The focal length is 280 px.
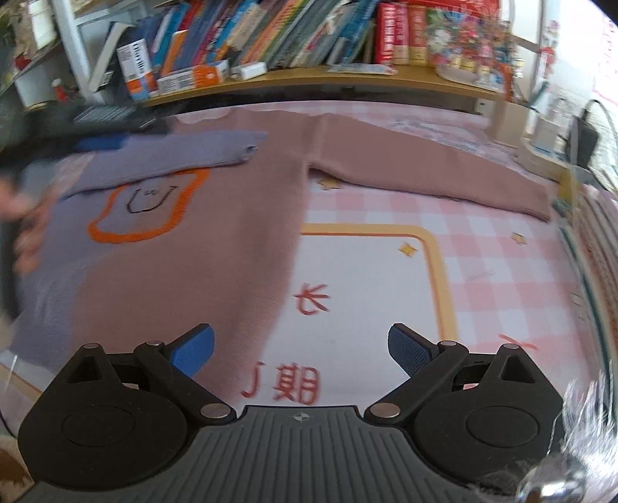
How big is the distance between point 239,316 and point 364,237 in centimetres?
12.3

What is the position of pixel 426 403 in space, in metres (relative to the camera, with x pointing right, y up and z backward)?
(0.032, -0.037, -0.060)

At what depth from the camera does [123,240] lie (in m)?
0.262

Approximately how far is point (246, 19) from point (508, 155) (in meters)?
0.523

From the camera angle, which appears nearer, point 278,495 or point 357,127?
point 278,495

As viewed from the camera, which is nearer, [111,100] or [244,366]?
[244,366]

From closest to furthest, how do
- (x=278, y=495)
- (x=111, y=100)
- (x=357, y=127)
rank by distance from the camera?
(x=278, y=495)
(x=357, y=127)
(x=111, y=100)

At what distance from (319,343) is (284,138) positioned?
0.267 meters

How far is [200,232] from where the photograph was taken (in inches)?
9.99

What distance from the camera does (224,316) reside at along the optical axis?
0.199 meters

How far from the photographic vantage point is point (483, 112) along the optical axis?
0.599 metres

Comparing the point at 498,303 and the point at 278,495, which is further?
the point at 498,303

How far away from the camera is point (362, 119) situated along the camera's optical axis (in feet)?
1.282

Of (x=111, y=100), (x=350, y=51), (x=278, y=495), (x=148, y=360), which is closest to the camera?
(x=278, y=495)

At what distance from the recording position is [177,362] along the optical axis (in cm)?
9.0

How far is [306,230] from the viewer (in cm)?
25.5

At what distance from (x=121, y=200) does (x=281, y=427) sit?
1.176ft

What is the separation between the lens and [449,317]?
0.613ft

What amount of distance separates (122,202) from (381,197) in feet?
0.998

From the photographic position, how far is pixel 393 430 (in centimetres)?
4.9

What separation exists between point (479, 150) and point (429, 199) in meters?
0.162

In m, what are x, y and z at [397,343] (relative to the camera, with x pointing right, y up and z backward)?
(0.042, -0.037, -0.114)

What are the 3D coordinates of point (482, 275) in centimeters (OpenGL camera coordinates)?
(15.3, -1.5, -20.5)
